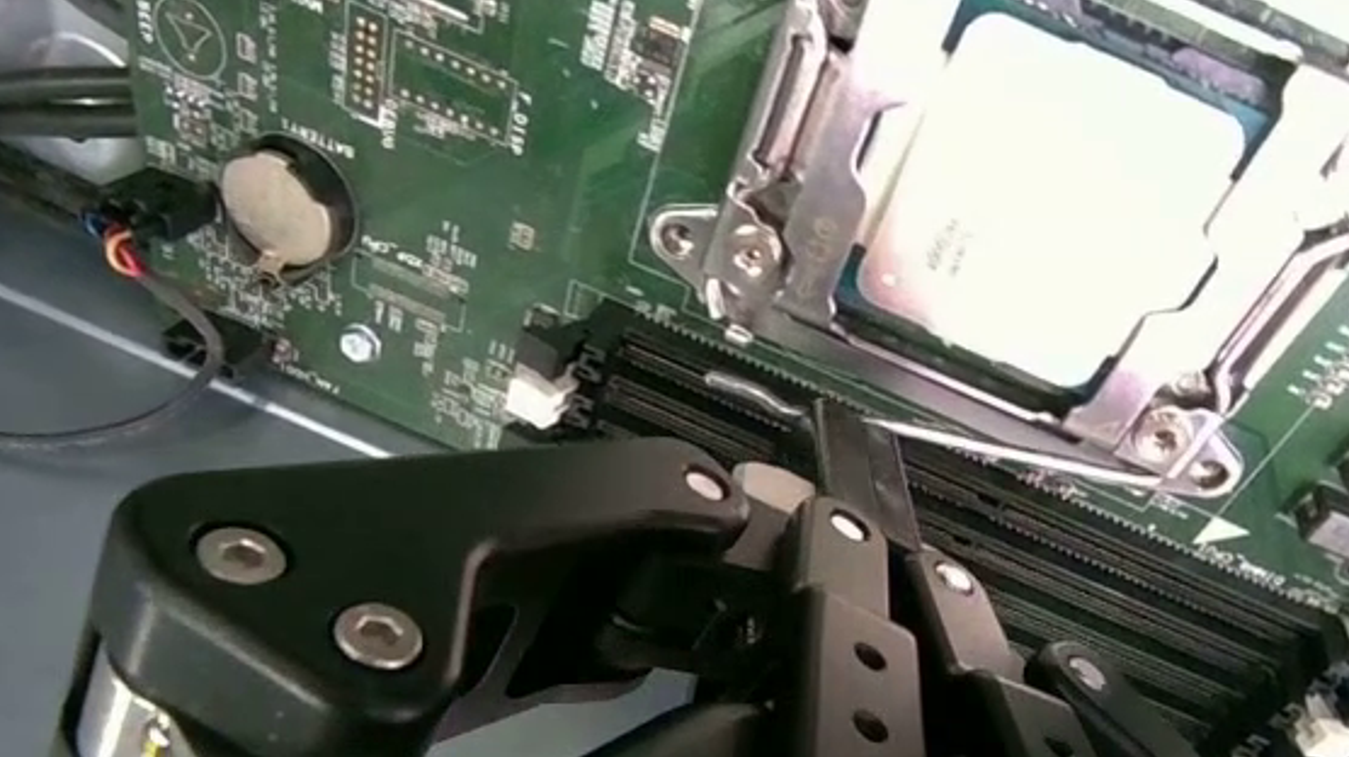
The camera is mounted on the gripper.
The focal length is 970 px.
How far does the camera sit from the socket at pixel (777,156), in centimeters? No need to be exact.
14
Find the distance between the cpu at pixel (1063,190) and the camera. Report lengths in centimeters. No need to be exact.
13
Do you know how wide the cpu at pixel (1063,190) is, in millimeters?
44
